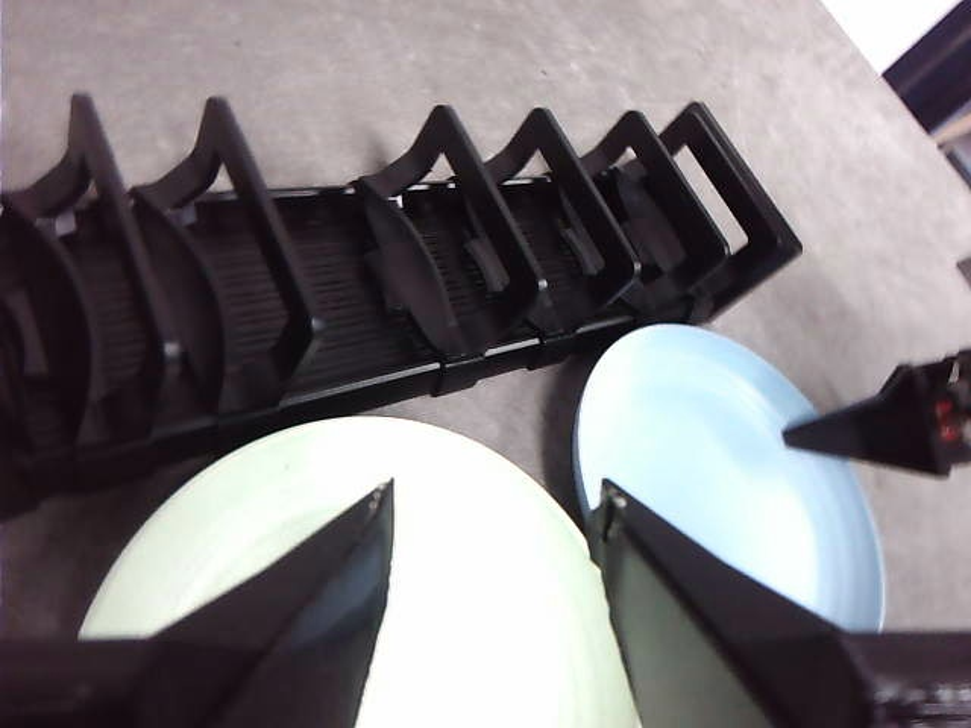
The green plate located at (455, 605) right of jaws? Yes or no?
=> no
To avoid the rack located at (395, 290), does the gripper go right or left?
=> right
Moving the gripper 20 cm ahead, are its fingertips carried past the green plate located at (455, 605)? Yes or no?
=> yes
